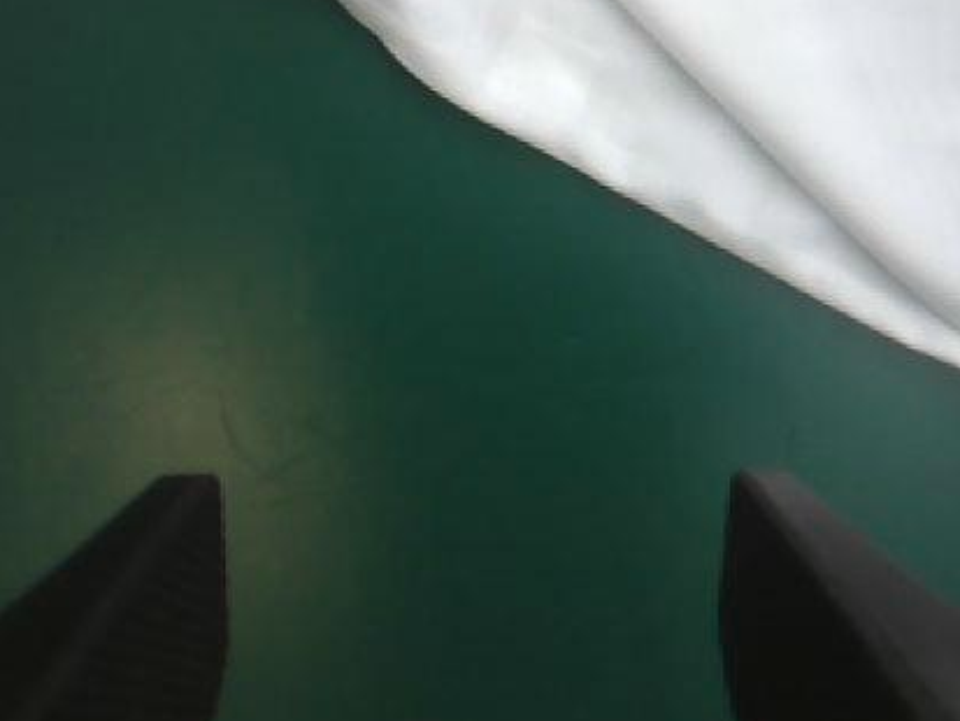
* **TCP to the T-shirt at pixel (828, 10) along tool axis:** 132 millimetres
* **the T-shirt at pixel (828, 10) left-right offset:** right by 72 millimetres
